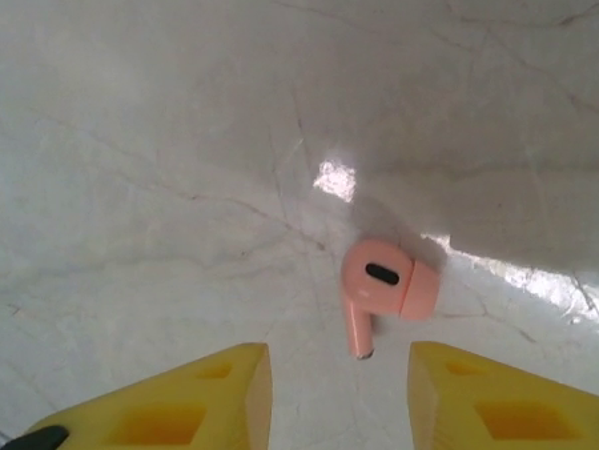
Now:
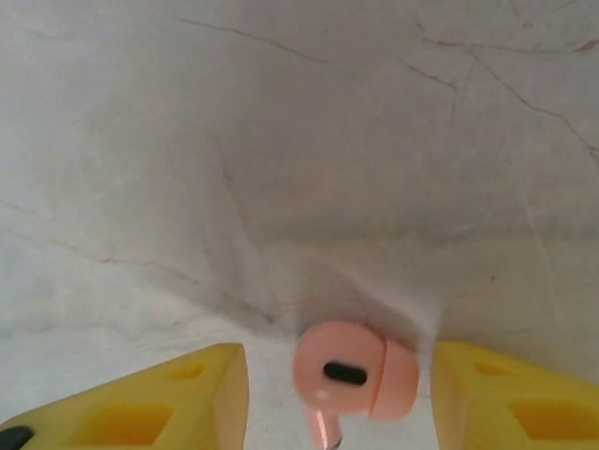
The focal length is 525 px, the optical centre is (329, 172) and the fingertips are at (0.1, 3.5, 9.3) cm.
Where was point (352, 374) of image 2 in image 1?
[387, 275]
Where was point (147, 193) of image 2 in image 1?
[234, 139]
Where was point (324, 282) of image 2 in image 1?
[367, 212]
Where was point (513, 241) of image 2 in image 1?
[515, 174]
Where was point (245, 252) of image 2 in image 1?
[307, 187]
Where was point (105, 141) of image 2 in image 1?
[207, 97]
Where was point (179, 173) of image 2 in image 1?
[261, 122]
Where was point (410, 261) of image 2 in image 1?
[436, 192]
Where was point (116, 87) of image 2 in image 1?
[221, 53]
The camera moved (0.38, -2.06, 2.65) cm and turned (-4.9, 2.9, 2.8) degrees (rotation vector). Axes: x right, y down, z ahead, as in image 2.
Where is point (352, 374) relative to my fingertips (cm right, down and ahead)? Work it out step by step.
Same point in image 1: (387, 275)
Lens distortion: small
Without the rotation = (387, 275) rotated by (4.9, -2.9, -2.8) degrees = (363, 226)
Parallax in y = 226 − 374 = -148 px
Pixels from centre = 226 − 172 = 54 px
Depth = (focal length × move down − pixels from centre × move ahead) / parallax = (525 × (-2.06) − 54 × 2.65) / (-148) = (-1081.5 − 143.1) / (-148) = -1224.6 / (-148) = 8.3 cm
Right of the camera = (x − centre x) × depth / focal length = (352 − 329) × 8.3 / 525 = 0.4 cm
Down from the camera = (y − centre y) × depth / focal length = (374 − 172) × 8.3 / 525 = 3.2 cm
From the fingertips = (right, down, depth) − fingertips = (0.4, 3.2, 8.3) − (0.1, 3.5, 9.3) = (0.3, -0.3, -1.0) cm
If I closed now, would that point be between the fingertips? yes
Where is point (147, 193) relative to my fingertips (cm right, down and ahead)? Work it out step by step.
Same point in image 1: (234, 139)
Lens distortion: small
Without the rotation = (234, 139) rotated by (4.9, -2.9, -2.8) degrees = (203, 98)
Parallax in y = 98 − 193 = -95 px
Pixels from centre = 98 − 172 = -74 px
Depth = (focal length × move down − pixels from centre × move ahead) / parallax = (525 × (-2.06) − (-74) × 2.65) / (-95) = (-1081.5 − (-196.1)) / (-95) = -885.4 / (-95) = 9.3 cm
Right of the camera = (x − centre x) × depth / focal length = (147 − 329) × 9.3 / 525 = -3.2 cm
Down from the camera = (y − centre y) × depth / focal length = (193 − 172) × 9.3 / 525 = 0.4 cm
From the fingertips = (right, down, depth) − fingertips = (-3.2, 0.4, 9.3) − (0.1, 3.5, 9.3) = (-3.3, -3.1, 0.0) cm
If I closed now, would that point be between the fingertips? no
